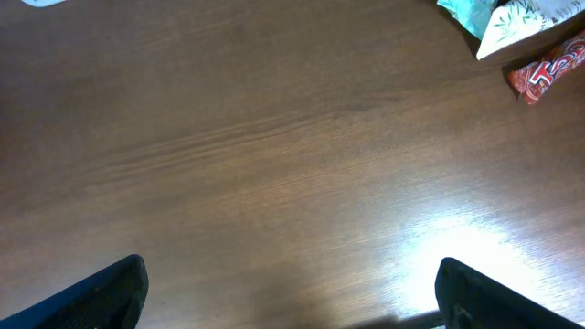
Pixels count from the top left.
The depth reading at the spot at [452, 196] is forty-two centimetres.
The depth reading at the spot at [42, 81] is forty-four centimetres.
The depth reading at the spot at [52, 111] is forty-four centimetres.
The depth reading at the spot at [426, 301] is forty-two centimetres.
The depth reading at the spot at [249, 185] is forty-three centimetres.
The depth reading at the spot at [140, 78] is forty-four centimetres.
